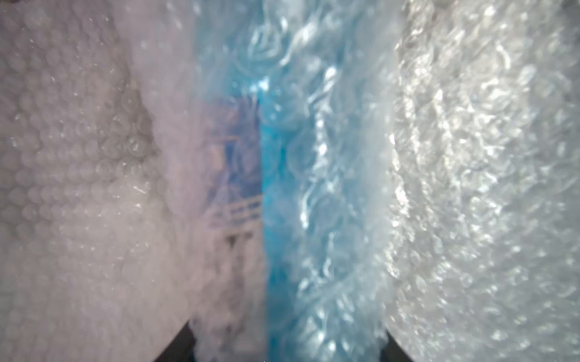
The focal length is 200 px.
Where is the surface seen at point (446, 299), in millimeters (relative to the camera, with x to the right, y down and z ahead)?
(77, 53, 96)

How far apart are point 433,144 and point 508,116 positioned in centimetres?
2.7

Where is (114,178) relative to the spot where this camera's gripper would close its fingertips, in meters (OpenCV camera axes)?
(-0.096, -0.052, 0.019)

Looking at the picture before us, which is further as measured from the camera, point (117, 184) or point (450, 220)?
point (117, 184)

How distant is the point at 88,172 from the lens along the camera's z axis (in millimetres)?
117

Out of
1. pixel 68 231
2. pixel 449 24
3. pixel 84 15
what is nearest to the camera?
pixel 449 24

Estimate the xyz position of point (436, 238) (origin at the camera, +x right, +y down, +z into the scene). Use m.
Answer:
(0.069, 0.024, 0.091)

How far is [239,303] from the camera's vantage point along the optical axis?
7.9cm

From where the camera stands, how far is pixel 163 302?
125mm

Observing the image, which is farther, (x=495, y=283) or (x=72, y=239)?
(x=72, y=239)

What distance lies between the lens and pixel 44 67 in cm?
10.9

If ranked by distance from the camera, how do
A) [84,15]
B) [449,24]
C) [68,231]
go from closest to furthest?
[449,24] < [84,15] < [68,231]

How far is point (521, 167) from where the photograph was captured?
0.081m

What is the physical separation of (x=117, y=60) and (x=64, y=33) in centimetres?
3.2

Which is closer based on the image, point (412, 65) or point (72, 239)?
point (412, 65)

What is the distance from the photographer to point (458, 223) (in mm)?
89

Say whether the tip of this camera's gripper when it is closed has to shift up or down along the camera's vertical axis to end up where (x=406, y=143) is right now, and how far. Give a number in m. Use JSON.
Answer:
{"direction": "up", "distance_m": 0.065}

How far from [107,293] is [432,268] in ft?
0.622

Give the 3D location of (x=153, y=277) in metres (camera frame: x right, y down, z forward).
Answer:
(-0.078, 0.055, 0.123)

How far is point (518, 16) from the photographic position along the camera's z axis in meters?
0.072

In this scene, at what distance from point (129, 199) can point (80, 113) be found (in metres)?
0.050

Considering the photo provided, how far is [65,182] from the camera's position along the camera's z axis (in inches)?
4.74

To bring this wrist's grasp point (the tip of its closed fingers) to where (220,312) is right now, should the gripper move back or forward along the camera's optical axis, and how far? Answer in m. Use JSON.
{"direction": "back", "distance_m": 0.043}

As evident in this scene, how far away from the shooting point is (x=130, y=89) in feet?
0.340

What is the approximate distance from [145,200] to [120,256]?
4.1cm

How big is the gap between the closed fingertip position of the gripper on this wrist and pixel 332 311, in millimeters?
49
